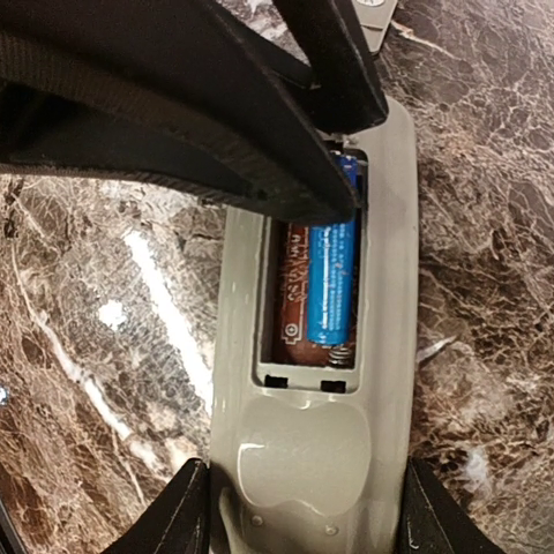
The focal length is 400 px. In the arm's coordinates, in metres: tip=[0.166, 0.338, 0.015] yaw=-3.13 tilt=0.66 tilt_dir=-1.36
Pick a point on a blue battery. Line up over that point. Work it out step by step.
Blue battery: at (330, 241)
Where the gripper would land: (304, 478)
Error right in the picture ≈ 0.009 m
Error up in the picture ≈ 0.057 m
Picture right, in the arm's axes = (cos(yaw), sin(yaw)) = (cos(-3.13), sin(-3.13)) = (-1.000, -0.012)
Picture up, in the arm's axes = (-sin(yaw), cos(yaw)) = (0.012, -1.000)
Move = error right × picture right + error up × picture up = 0.009 × (-1.000, -0.012) + 0.057 × (0.012, -1.000) = (-0.008, -0.057) m
New position = tip + move = (0.166, 0.338) + (-0.008, -0.057) = (0.158, 0.281) m
Distance to move = √((-0.008)² + (-0.057)²) = 0.058 m
Lined up to begin with (within 0.02 m)? 0.058 ≥ 0.02, so no
